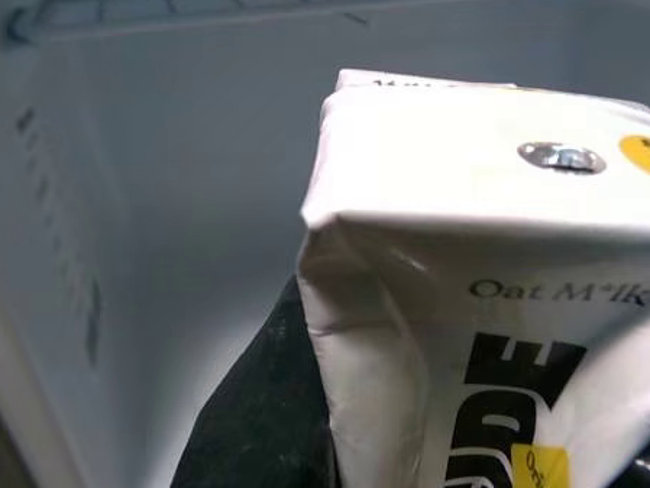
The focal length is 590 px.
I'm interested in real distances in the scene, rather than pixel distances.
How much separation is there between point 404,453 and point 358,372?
0.040 ft

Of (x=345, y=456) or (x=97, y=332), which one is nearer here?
(x=345, y=456)

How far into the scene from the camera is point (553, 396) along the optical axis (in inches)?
2.43

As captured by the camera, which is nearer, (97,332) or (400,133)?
(400,133)

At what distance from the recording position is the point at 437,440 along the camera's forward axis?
66mm

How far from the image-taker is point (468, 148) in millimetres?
63

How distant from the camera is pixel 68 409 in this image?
22.4cm

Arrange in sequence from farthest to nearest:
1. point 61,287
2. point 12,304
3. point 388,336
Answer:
1. point 61,287
2. point 12,304
3. point 388,336

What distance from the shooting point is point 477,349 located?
60 mm

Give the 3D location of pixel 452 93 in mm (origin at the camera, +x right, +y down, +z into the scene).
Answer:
(17, -20, 76)

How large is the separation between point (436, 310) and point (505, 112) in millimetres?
29

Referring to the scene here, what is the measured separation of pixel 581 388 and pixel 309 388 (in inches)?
1.14

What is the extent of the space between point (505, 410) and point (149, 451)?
259 millimetres

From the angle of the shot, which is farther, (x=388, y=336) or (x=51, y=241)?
(x=51, y=241)

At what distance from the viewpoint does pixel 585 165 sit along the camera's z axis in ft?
0.199

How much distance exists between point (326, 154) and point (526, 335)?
28 millimetres

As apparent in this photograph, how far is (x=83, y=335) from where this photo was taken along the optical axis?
0.256 m

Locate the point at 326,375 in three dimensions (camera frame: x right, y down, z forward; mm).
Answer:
(0, 14, 61)

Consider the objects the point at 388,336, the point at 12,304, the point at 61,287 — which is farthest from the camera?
the point at 61,287

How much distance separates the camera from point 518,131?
0.218ft

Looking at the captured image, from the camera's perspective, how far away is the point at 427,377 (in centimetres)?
6.2

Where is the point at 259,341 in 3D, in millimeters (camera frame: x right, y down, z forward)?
(-8, 12, 71)
